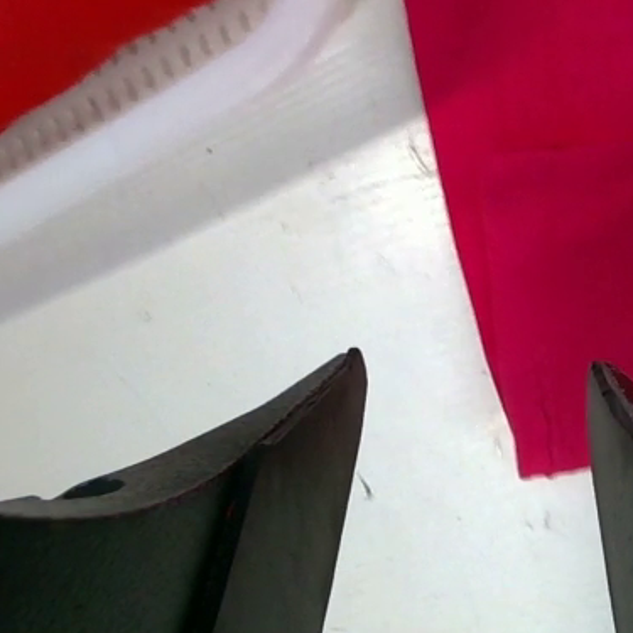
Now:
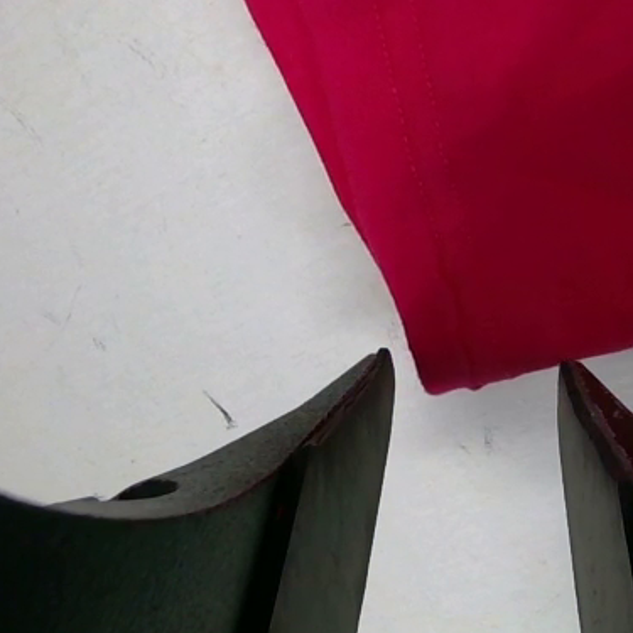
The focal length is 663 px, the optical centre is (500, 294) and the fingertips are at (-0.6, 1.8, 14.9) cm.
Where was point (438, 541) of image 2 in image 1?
[499, 598]
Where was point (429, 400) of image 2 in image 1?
[518, 486]
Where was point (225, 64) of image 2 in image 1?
[431, 274]
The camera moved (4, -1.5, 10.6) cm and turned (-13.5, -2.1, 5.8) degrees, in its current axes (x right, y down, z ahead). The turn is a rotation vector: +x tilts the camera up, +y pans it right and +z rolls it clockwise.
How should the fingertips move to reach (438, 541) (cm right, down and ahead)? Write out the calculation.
Same point in image 1: (499, 598)
Lens distortion: small
With the camera's turn undone = (499, 598) rotated by (13.5, 2.1, -5.8) degrees = (544, 422)
Parallax in y = 422 - 541 = -119 px
Pixels from centre = 422 - 294 = 128 px
Depth = (focal length · move down - pixels from centre · move ahead) / parallax = (663 · (-1.5) - 128 · 10.6) / (-119) = (-994.5 - 1356.8) / (-119) = -2351.3 / (-119) = 19.8 cm
Right of the camera = (x - centre x) · depth / focal length = (438 - 500) · 19.8 / 663 = -1.9 cm
Down from the camera = (y - centre y) · depth / focal length = (541 - 294) · 19.8 / 663 = 7.4 cm
From the fingertips = (right, down, depth) - fingertips = (-1.9, 7.4, 19.8) - (-0.6, 1.8, 14.9) = (-1.3, 5.6, 4.9) cm
If I closed now, would that point be between the fingertips? no
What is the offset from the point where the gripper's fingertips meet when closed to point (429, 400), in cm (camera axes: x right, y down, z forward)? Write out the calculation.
Same point in image 1: (518, 486)
Lens distortion: small
With the camera's turn undone = (518, 486) rotated by (13.5, 2.1, -5.8) degrees = (552, 321)
Parallax in x = 552 - 429 = 123 px
Pixels from centre = 552 - 500 = 52 px
Depth = (focal length · move right - pixels from centre · move ahead) / parallax = (663 · 4 - 52 · 10.6) / 123 = (2652 - 551.2) / 123 = 2100.8 / 123 = 17.1 cm
Right of the camera = (x - centre x) · depth / focal length = (429 - 500) · 17.1 / 663 = -1.8 cm
Down from the camera = (y - centre y) · depth / focal length = (400 - 294) · 17.1 / 663 = 2.7 cm
From the fingertips = (right, down, depth) - fingertips = (-1.8, 2.7, 17.1) - (-0.6, 1.8, 14.9) = (-1.2, 0.9, 2.2) cm
If I closed now, would that point be between the fingertips? no
